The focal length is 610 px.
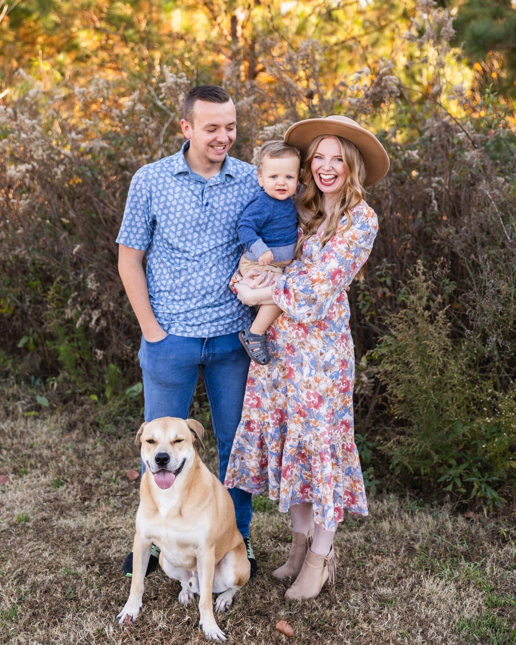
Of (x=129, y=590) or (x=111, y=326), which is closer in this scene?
(x=129, y=590)

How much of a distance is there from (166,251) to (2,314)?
13.0ft

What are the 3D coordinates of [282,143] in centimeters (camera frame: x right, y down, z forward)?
(13, -92, 315)

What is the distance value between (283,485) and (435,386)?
4.80ft

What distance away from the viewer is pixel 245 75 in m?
7.73

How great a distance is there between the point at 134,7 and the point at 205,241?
9382 millimetres

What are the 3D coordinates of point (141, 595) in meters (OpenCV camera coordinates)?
(-0.59, 1.38, 3.09)

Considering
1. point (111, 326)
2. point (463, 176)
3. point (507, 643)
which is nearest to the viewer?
point (507, 643)

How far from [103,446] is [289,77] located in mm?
3573

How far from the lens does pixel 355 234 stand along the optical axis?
9.57 feet

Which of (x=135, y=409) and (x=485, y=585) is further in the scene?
(x=135, y=409)

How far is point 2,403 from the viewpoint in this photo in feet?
19.3

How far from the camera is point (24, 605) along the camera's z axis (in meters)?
3.22

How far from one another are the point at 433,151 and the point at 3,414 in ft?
14.7

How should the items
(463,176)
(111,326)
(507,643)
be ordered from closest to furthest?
(507,643) < (463,176) < (111,326)

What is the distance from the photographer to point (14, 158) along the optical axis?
5621mm

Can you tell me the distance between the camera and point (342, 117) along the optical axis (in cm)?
315

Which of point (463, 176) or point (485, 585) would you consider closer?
point (485, 585)

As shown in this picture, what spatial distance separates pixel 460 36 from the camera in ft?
26.6

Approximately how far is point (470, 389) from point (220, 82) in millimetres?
4377

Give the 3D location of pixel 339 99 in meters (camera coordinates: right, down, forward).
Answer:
(0.67, -1.85, 5.07)

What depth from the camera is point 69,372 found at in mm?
5934

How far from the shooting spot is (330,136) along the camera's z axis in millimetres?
3080
